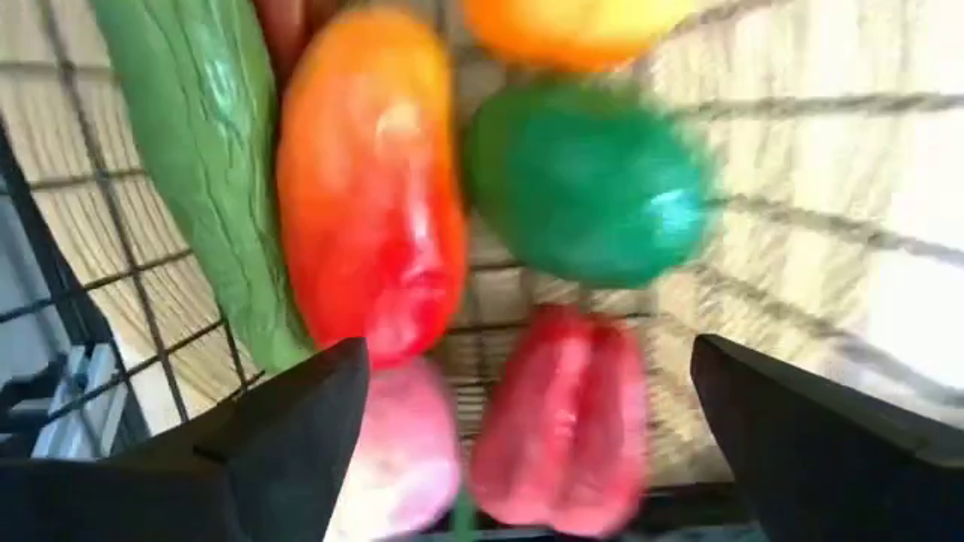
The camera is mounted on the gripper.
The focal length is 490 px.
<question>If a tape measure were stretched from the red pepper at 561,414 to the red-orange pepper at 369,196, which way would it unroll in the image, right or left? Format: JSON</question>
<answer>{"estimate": "left"}</answer>
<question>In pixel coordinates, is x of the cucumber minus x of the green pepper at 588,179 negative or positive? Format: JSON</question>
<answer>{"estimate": "negative"}</answer>
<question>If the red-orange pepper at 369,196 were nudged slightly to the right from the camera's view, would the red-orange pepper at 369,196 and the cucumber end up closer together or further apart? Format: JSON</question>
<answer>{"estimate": "further apart"}</answer>
